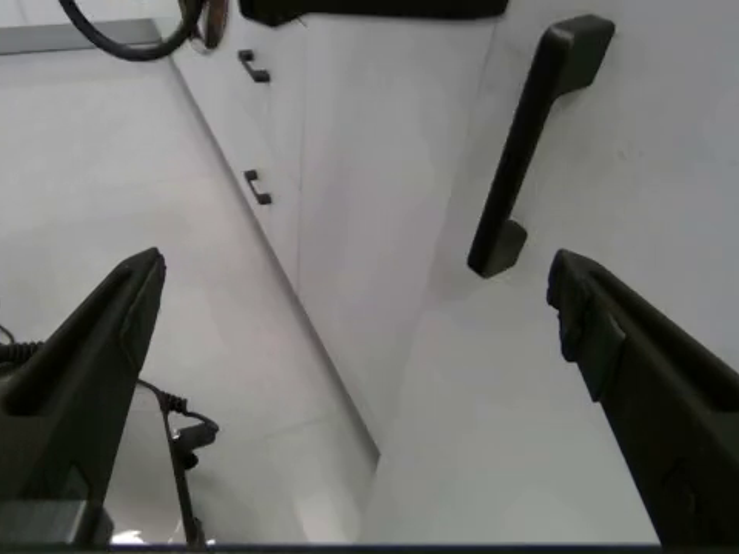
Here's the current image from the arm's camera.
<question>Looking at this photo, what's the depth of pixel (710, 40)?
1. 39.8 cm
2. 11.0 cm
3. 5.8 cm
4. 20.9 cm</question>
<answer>4.</answer>
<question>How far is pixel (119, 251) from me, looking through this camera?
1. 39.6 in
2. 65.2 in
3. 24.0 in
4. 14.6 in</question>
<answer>1.</answer>
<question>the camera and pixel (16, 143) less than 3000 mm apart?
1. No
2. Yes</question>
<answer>2.</answer>
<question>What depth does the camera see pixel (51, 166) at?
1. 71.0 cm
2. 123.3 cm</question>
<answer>2.</answer>
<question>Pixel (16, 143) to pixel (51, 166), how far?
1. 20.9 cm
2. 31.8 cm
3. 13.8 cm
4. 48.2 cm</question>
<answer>1.</answer>
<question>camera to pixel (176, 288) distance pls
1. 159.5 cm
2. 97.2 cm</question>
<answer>2.</answer>
